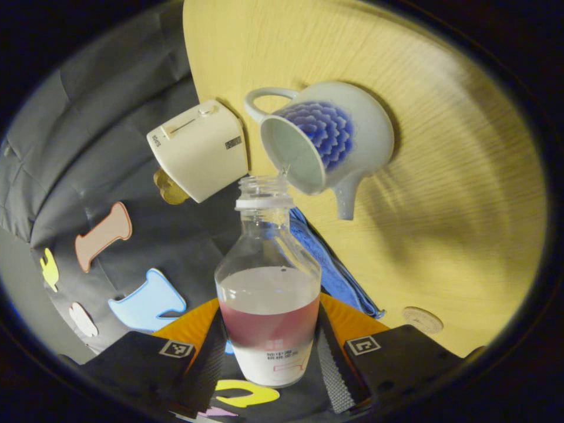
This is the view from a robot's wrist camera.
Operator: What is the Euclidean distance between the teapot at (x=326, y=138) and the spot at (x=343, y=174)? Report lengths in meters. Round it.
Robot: around 0.03 m
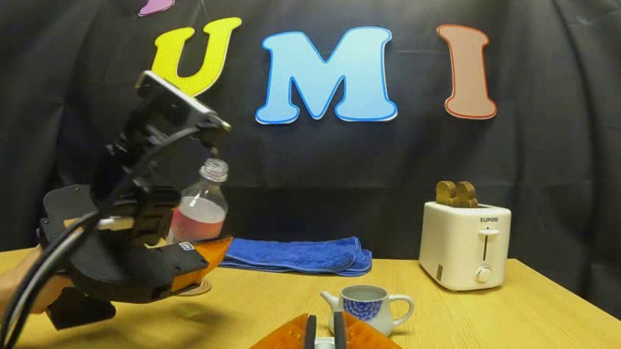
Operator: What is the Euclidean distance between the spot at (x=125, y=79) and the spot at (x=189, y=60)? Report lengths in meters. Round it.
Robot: around 0.25 m
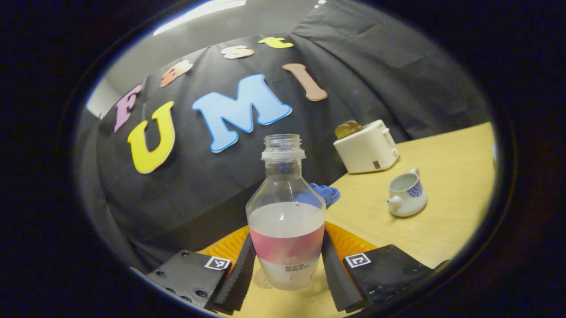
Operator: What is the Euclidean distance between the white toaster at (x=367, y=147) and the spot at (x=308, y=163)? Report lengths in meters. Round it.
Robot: around 0.26 m
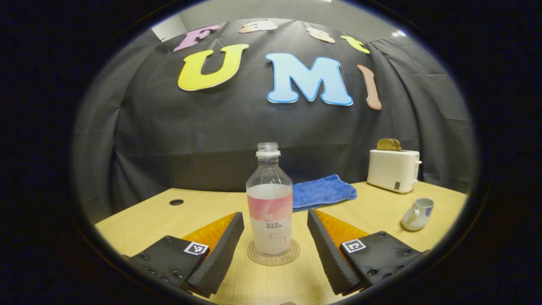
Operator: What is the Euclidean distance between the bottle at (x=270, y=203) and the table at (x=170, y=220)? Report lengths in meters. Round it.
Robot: around 0.34 m
